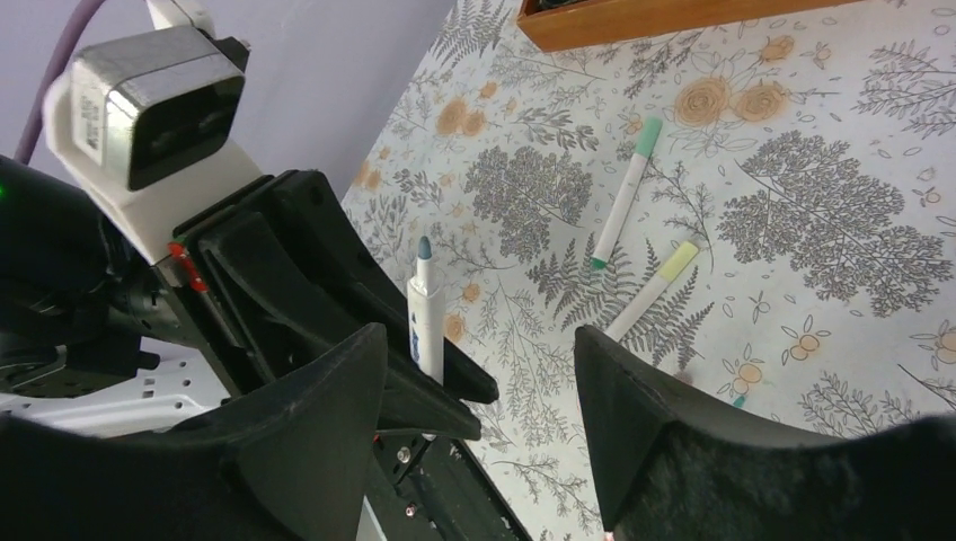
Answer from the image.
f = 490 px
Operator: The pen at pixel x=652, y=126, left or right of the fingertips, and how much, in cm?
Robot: Right 13.0 centimetres
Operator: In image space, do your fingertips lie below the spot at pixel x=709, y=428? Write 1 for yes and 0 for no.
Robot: 0
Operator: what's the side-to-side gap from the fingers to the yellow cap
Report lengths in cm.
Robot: Right 13.7 centimetres
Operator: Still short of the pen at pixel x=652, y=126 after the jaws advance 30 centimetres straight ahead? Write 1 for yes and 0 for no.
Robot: 0
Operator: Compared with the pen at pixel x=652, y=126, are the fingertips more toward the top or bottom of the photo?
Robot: Bottom
